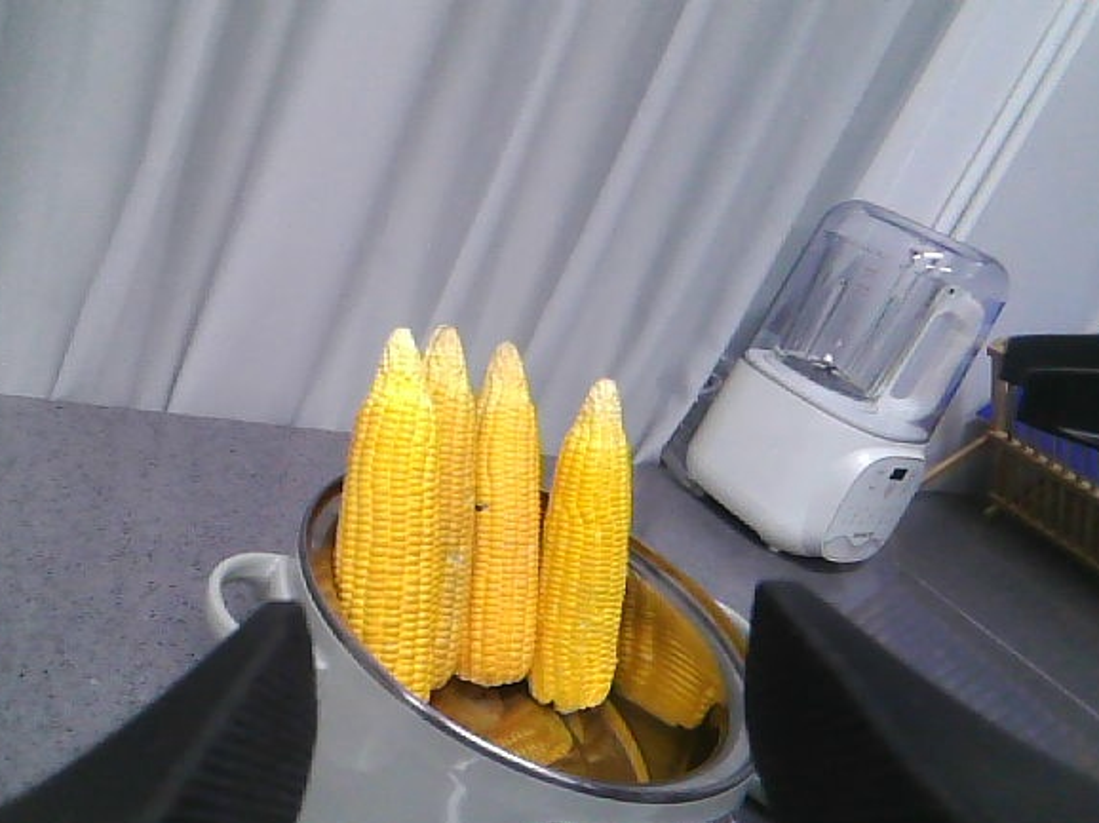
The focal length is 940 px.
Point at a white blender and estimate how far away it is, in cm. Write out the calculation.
Position in the image: (809, 441)
Endpoints: (762, 537), (935, 233)
Size in pixels = sqrt((935 - 762)^2 + (537 - 233)^2) = 350 px
Physical size ≈ 35.7 cm
Distance from the camera = focal length * physical size / size in pixels = 940 * 35.7 / 350 = 95.9 cm
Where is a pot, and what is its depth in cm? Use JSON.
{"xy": [424, 816], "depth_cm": 35.0}
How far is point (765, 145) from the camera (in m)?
0.921
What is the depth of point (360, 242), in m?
0.752
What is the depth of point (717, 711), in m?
0.457
